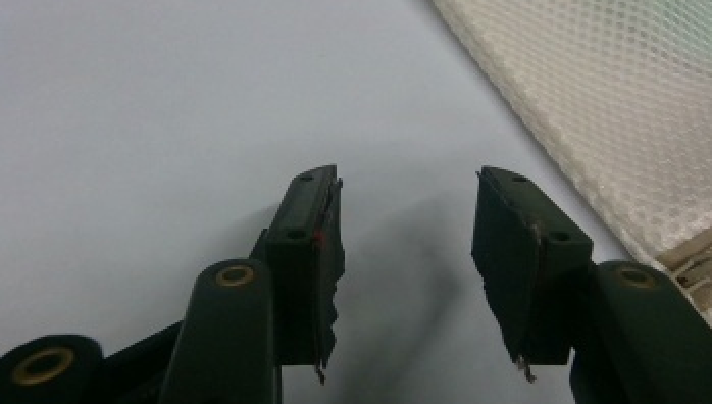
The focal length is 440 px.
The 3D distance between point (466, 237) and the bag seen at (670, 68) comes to 104 mm.
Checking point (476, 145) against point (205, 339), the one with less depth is point (205, 339).
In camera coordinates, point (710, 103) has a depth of 147 mm.
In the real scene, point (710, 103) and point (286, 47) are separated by 147 mm, point to point.
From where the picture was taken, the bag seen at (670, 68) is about 153 mm away.
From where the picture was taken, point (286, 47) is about 152 mm away.
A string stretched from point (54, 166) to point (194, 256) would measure 52 mm.
